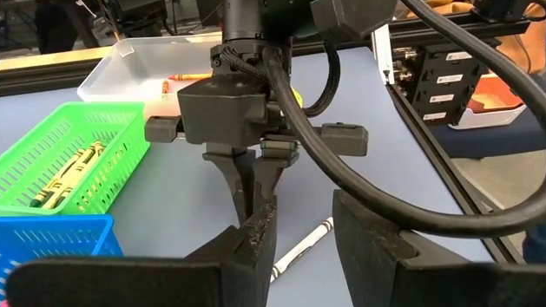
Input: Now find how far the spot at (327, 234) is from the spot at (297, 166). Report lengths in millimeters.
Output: 87 millimetres
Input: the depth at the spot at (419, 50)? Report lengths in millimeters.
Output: 482 millimetres
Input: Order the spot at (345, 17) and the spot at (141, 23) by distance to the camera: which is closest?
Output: the spot at (345, 17)
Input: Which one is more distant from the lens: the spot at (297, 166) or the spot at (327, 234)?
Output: the spot at (297, 166)
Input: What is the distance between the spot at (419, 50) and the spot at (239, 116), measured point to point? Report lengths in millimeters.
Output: 451 millimetres
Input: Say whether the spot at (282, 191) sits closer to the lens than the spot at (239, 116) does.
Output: nope
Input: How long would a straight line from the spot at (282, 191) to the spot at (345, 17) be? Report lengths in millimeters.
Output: 181 millimetres
